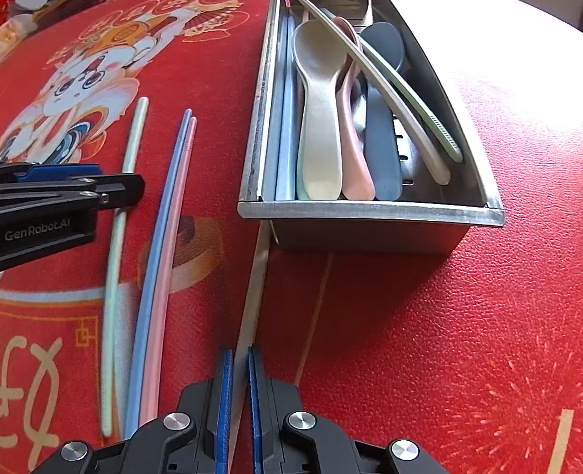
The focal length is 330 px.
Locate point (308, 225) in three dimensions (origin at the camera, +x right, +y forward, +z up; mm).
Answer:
(6, 123, 4)

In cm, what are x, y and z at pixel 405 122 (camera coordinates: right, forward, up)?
(5.6, 14.3, 5.5)

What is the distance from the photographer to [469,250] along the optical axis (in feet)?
0.455

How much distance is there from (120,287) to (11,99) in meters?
0.434

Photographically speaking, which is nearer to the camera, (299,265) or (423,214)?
(423,214)

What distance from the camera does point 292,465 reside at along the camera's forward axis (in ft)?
0.206

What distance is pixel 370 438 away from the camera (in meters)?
0.107

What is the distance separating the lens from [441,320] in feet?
0.413

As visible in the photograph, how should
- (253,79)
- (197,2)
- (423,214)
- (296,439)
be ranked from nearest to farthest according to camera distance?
(296,439) < (423,214) < (253,79) < (197,2)

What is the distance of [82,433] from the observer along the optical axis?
0.113m

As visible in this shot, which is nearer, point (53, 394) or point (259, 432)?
point (259, 432)

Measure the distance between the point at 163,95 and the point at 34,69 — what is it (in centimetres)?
36.9

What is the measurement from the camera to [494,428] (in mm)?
101

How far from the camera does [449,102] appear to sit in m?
0.130

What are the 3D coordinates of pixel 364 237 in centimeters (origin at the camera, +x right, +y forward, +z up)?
(3.0, 13.1, 0.0)

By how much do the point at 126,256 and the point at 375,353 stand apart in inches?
5.19

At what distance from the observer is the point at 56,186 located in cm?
10.4

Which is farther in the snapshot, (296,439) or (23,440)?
(23,440)

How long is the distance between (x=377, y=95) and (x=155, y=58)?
0.709 ft

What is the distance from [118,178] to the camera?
151 mm

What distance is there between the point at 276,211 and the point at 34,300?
163 mm

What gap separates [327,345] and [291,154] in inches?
3.39

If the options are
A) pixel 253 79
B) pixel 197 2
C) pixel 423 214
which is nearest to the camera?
pixel 423 214
